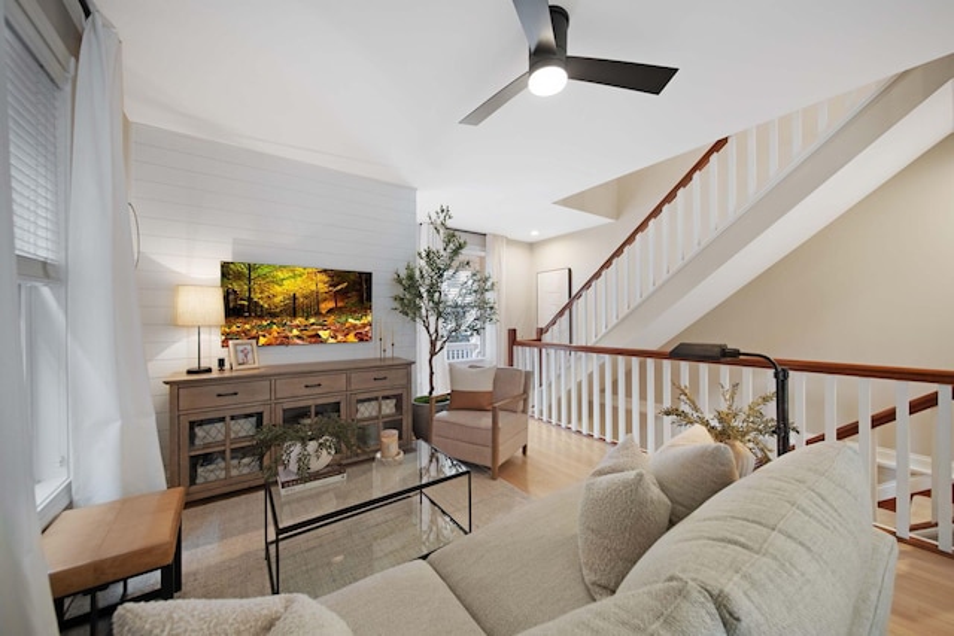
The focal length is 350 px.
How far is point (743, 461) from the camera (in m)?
1.346
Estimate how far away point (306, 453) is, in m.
1.752
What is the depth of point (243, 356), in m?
2.682
